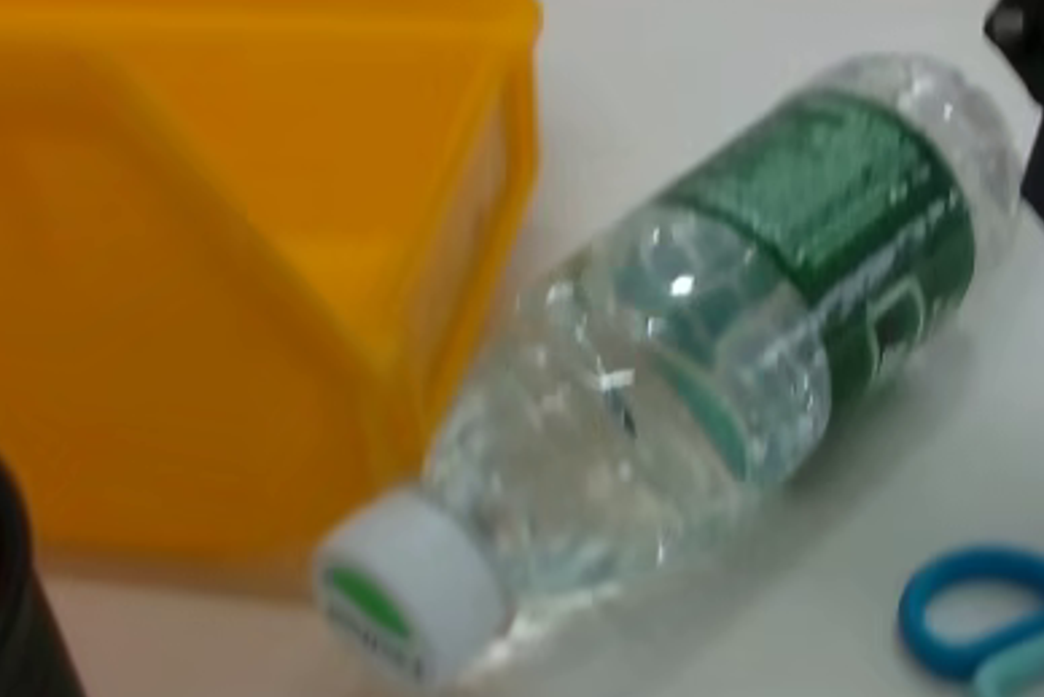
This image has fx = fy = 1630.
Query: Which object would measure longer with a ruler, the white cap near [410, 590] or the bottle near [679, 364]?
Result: The bottle
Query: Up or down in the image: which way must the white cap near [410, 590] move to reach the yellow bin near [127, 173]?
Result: Up
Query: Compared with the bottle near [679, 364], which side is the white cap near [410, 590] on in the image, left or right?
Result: Left
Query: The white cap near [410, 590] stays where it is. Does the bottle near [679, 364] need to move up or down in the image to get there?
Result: Down
